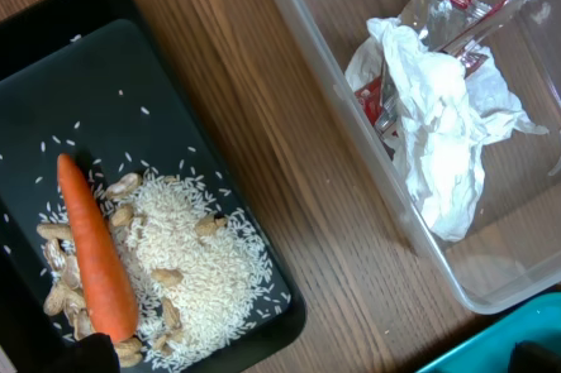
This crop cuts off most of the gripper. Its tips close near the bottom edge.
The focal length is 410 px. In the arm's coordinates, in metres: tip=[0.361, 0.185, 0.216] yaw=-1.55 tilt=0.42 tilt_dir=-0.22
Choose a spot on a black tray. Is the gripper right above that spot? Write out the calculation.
Black tray: at (24, 82)
Going straight down, the gripper lands at: (282, 242)
Error right in the picture ≈ -0.184 m
Error up in the picture ≈ 0.115 m
Picture right, in the arm's axes = (cos(yaw), sin(yaw)) = (cos(-1.55), sin(-1.55)) = (0.021, -1.000)
Picture up, in the arm's axes = (-sin(yaw), cos(yaw)) = (1.000, 0.021)
Move = error right * picture right + error up * picture up = -0.184 * (0.021, -1.000) + 0.115 * (1.000, 0.021) = (0.111, 0.186) m
New position = tip + move = (0.361, 0.185) + (0.111, 0.186) = (0.472, 0.371) m
Length of the move = sqrt(0.111^2 + 0.186^2) = 0.217 m
Lined up (within 0.02 m)? 0.217 >= 0.02, so no
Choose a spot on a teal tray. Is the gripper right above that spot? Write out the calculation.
Teal tray: at (559, 320)
Going straight down, the gripper lands at: (282, 242)
Error right in the picture ≈ 0.225 m
Error up in the picture ≈ -0.064 m
Picture right, in the arm's axes = (cos(yaw), sin(yaw)) = (cos(-1.55), sin(-1.55)) = (0.021, -1.000)
Picture up, in the arm's axes = (-sin(yaw), cos(yaw)) = (1.000, 0.021)
Move = error right * picture right + error up * picture up = 0.225 * (0.021, -1.000) + (-0.064) * (1.000, 0.021) = (-0.059, -0.226) m
New position = tip + move = (0.361, 0.185) + (-0.059, -0.226) = (0.302, -0.041) m
Length of the move = sqrt((-0.059)^2 + (-0.226)^2) = 0.234 m
Lined up (within 0.02 m)? 0.234 >= 0.02, so no
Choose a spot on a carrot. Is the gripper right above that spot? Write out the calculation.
Carrot: at (112, 304)
Going straight down, the gripper lands at: (282, 242)
Error right in the picture ≈ -0.117 m
Error up in the picture ≈ -0.039 m
Picture right, in the arm's axes = (cos(yaw), sin(yaw)) = (cos(-1.55), sin(-1.55)) = (0.021, -1.000)
Picture up, in the arm's axes = (-sin(yaw), cos(yaw)) = (1.000, 0.021)
Move = error right * picture right + error up * picture up = -0.117 * (0.021, -1.000) + (-0.039) * (1.000, 0.021) = (-0.041, 0.116) m
New position = tip + move = (0.361, 0.185) + (-0.041, 0.116) = (0.320, 0.301) m
Length of the move = sqrt((-0.041)^2 + 0.116^2) = 0.123 m
Lined up (within 0.02 m)? 0.123 >= 0.02, so no
